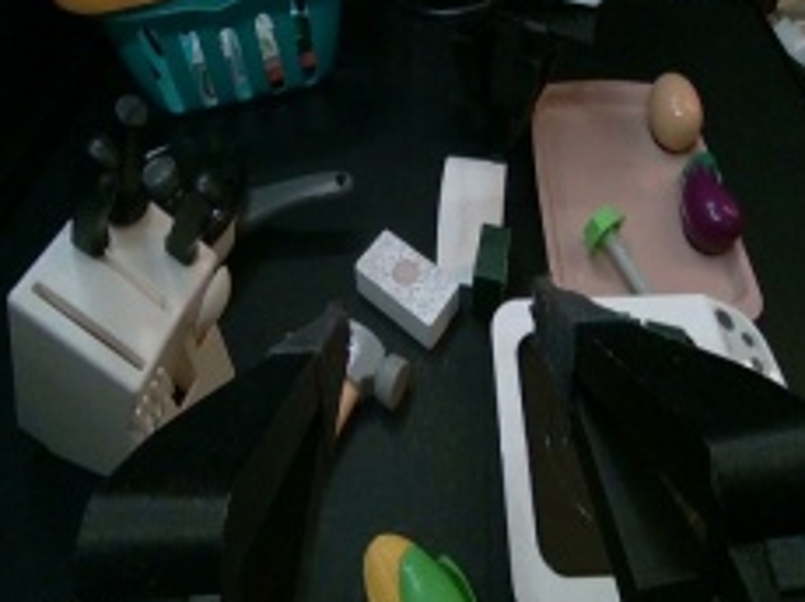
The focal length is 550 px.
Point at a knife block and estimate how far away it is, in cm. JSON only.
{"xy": [106, 306], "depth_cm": 24.9}
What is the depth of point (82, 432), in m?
0.289
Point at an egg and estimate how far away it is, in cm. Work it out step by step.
Position in the image: (680, 110)
Edge pixels: (649, 113), (701, 113)
Size in the image = 701 − 649 = 52 px
True size ≈ 4.1 cm
Depth = focal length × true size / size in the image = 550 × 4.1 / 52 = 43.4 cm
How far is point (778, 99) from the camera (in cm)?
50.8
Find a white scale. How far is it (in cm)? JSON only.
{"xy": [512, 453], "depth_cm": 30.0}
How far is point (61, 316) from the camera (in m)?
0.239
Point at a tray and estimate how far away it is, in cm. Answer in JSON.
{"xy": [596, 148], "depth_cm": 47.5}
